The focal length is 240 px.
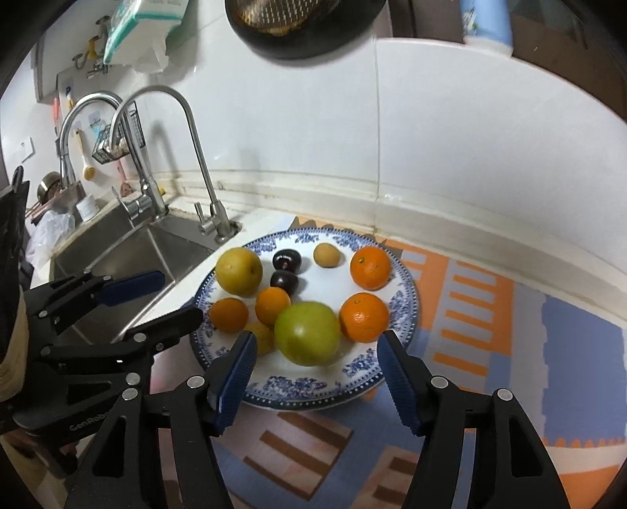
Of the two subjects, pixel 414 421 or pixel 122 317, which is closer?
pixel 414 421

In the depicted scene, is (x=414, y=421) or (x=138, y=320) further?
(x=138, y=320)

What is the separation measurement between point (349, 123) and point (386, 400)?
0.950 feet

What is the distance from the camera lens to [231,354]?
0.09 metres

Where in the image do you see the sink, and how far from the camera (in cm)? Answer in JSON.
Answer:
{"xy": [118, 259], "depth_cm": 37.7}

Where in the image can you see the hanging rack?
(108, 147)

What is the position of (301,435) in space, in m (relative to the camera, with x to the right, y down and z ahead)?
(-0.011, 0.116, 0.139)

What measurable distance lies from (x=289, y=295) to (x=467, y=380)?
7.05 inches

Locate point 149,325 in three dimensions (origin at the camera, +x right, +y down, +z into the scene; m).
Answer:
(-0.088, 0.029, 0.102)

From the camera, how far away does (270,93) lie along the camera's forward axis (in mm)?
267

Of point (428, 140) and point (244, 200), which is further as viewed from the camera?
point (244, 200)

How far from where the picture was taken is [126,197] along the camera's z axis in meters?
0.69

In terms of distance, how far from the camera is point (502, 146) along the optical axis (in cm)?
17.2

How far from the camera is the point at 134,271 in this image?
0.34 m

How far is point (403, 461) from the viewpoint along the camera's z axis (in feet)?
0.38

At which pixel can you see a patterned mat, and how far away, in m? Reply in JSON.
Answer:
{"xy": [490, 313], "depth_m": 0.193}

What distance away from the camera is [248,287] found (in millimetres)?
225

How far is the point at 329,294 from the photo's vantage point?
0.771 feet

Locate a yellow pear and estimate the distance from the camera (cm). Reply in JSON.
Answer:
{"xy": [239, 271], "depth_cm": 21.6}

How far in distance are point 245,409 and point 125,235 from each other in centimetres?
54.8
